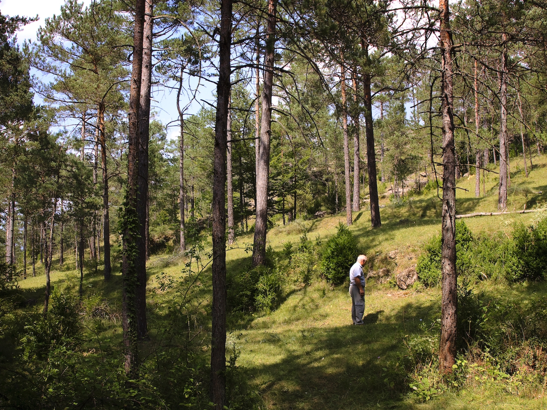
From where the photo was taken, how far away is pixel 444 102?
19.0 ft

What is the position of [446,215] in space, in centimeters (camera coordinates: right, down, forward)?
(290, 18, 565)

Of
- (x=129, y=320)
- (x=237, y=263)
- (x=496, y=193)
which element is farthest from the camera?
(x=496, y=193)

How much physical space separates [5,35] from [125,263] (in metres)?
17.5

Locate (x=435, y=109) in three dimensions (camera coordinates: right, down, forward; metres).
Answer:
(2.80, -1.65, 5.81)

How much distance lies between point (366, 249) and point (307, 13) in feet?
29.6

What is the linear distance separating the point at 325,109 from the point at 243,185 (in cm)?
1304

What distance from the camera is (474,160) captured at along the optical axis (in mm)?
47619

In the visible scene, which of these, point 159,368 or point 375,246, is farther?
point 375,246

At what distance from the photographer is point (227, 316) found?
11.5m

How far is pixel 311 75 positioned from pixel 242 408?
674 inches

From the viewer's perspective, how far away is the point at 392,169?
34152mm

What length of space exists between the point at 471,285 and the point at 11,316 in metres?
15.7

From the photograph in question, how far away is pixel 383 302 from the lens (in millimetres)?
10053

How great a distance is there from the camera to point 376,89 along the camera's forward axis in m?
20.3

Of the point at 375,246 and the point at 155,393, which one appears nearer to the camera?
the point at 155,393

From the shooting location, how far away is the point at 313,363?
7003 mm

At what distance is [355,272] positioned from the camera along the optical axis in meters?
8.50

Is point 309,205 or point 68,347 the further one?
point 309,205

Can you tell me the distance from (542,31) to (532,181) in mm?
24509

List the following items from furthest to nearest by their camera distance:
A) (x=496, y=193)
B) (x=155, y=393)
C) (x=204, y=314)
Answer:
(x=496, y=193), (x=204, y=314), (x=155, y=393)

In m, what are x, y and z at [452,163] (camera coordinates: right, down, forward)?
(3.01, -0.70, 5.66)

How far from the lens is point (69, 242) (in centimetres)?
4981
